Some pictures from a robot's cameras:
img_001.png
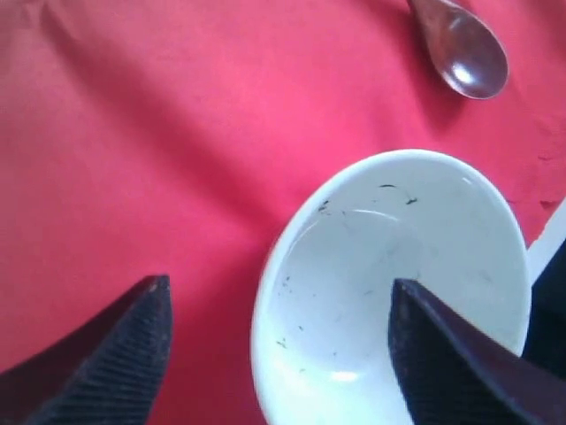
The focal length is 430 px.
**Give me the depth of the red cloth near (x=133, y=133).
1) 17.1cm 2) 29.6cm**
1) 17.1cm

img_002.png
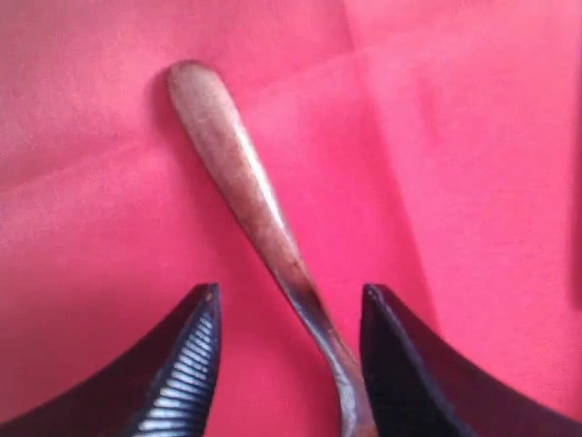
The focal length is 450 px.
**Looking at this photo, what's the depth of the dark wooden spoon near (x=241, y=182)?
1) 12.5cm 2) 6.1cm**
1) 12.5cm

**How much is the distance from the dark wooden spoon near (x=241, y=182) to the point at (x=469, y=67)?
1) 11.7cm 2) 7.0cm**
2) 7.0cm

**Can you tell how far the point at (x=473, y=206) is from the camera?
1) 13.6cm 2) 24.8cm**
1) 13.6cm

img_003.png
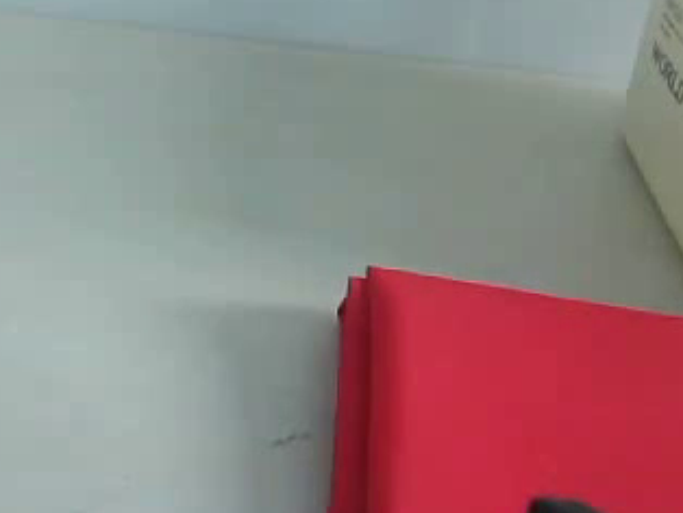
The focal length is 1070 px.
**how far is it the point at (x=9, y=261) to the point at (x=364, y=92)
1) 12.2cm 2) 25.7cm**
2) 25.7cm

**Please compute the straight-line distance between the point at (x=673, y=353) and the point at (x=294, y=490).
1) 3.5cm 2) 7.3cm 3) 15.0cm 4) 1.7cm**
3) 15.0cm

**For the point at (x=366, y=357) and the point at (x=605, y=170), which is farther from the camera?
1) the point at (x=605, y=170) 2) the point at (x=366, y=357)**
1) the point at (x=605, y=170)

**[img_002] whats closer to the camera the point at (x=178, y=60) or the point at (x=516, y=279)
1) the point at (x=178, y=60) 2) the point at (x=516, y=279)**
1) the point at (x=178, y=60)

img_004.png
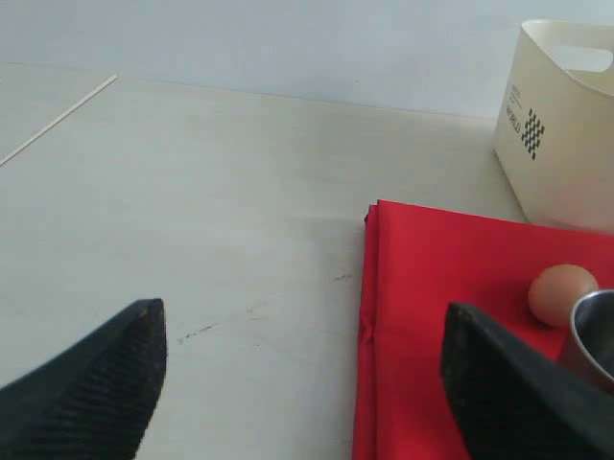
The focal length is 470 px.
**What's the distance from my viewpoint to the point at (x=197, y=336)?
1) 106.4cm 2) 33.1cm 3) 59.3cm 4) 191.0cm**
2) 33.1cm

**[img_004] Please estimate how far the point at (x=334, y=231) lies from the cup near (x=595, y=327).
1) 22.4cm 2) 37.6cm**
1) 22.4cm

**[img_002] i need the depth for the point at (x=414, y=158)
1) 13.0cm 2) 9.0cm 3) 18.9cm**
1) 13.0cm

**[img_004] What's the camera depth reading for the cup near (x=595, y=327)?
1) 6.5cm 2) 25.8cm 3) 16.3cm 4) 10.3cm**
2) 25.8cm

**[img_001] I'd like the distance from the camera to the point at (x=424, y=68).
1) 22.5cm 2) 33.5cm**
1) 22.5cm

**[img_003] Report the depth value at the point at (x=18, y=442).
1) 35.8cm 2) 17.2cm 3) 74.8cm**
1) 35.8cm

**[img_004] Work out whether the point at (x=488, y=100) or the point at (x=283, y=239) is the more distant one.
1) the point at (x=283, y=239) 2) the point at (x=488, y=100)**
2) the point at (x=488, y=100)

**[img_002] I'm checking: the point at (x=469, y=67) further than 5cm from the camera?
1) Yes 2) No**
1) Yes

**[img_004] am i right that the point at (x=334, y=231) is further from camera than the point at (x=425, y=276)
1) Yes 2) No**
1) Yes

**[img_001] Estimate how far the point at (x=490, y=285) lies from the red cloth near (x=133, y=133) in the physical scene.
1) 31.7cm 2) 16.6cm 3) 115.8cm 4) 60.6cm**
2) 16.6cm

